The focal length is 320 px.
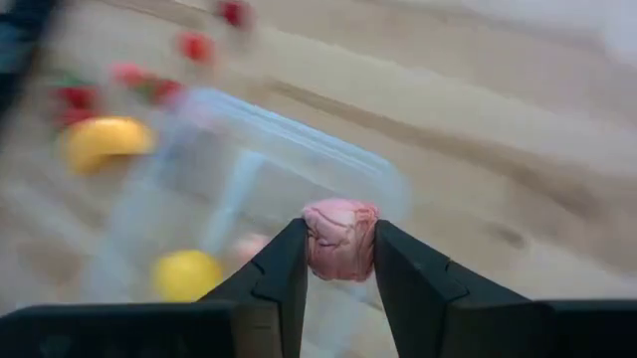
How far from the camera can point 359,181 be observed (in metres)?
0.250

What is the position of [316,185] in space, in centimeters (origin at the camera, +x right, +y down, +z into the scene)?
(-0.1, 0.5, 26.0)

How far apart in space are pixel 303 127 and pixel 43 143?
0.310 metres

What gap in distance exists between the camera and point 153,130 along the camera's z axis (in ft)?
1.045

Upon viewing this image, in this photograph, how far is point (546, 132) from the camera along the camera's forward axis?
219 mm

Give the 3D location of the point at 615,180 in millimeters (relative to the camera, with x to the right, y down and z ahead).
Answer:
(189, 1, 203)

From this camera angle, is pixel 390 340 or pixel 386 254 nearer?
pixel 386 254

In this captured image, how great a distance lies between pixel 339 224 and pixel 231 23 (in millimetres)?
285

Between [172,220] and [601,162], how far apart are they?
0.329 metres

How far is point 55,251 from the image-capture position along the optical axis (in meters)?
0.327

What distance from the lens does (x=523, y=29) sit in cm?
23.6

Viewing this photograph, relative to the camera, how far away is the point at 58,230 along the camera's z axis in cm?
33.1

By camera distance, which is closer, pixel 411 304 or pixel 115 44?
pixel 411 304

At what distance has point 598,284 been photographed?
196 mm

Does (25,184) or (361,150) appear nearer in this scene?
(361,150)

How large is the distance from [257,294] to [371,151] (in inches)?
8.05

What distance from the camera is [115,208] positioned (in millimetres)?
314

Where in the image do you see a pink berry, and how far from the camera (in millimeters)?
(341,239), 102 millimeters
